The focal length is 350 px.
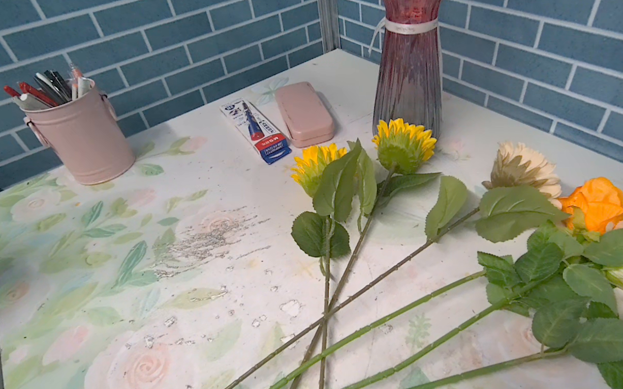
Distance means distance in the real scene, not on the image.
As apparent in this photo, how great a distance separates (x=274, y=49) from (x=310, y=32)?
0.327 ft

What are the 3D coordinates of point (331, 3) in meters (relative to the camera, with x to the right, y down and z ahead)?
(0.051, -0.396, 0.821)

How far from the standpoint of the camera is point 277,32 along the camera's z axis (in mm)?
803

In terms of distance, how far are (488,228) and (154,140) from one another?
561 mm

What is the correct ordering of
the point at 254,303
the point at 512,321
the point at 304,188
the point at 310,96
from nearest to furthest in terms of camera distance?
the point at 512,321, the point at 254,303, the point at 304,188, the point at 310,96

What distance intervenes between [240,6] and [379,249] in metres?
0.571

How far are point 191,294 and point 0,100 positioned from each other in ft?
1.535

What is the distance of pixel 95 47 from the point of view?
0.641 meters

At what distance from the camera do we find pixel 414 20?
1.346ft

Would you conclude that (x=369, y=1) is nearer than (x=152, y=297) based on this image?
No

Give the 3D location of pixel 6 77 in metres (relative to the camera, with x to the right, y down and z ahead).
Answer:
(-0.457, -0.162, 0.598)

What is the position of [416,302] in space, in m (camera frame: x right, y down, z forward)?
(0.105, 0.099, 0.327)

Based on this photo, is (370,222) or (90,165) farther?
(90,165)

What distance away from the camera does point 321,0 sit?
81.7cm

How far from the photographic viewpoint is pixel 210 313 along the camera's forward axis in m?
0.372

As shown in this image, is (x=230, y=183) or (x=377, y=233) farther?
(x=230, y=183)

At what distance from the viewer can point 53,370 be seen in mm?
354

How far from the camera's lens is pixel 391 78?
461mm

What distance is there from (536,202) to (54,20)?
0.721 metres

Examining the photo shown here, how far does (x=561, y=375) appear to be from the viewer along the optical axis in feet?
0.880

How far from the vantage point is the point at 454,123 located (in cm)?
56.7

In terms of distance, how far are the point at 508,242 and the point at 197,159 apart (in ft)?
1.539

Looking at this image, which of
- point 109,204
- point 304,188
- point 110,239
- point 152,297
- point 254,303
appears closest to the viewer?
point 254,303
